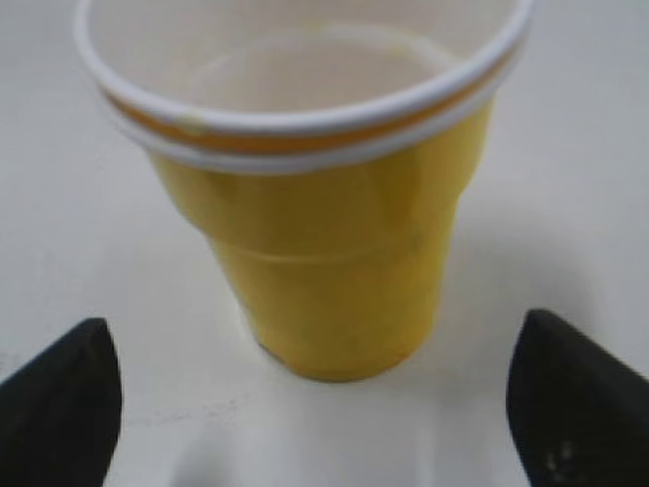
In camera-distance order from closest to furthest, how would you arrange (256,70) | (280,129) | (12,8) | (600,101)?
1. (280,129)
2. (256,70)
3. (600,101)
4. (12,8)

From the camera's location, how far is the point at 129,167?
205 millimetres

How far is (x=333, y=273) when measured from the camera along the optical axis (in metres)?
0.109

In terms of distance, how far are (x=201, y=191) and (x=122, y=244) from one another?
0.098m

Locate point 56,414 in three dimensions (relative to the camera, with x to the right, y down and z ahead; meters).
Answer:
(-0.038, 0.025, 0.095)

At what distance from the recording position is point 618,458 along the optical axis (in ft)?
0.277

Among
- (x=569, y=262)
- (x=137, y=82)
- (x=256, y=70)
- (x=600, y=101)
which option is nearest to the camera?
(x=137, y=82)

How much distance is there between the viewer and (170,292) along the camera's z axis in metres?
0.170

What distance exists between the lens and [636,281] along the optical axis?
158mm

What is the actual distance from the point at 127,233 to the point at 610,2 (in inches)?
7.39

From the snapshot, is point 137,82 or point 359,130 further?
point 137,82

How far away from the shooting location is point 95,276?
177 mm

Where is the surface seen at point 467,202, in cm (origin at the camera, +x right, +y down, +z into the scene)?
(3.9, -1.1, 18.1)

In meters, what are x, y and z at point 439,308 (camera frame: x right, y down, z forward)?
(0.028, 0.016, 0.159)

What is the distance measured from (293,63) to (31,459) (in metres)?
0.092

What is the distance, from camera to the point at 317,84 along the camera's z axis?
142 mm

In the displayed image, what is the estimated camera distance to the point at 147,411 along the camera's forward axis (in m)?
0.149

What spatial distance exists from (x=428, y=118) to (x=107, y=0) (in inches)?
2.30

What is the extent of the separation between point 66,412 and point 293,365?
5.8cm

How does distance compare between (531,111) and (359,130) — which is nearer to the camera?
(359,130)

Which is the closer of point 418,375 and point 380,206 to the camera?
point 380,206

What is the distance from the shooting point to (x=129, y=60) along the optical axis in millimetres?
108

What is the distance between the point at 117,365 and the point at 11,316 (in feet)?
0.215
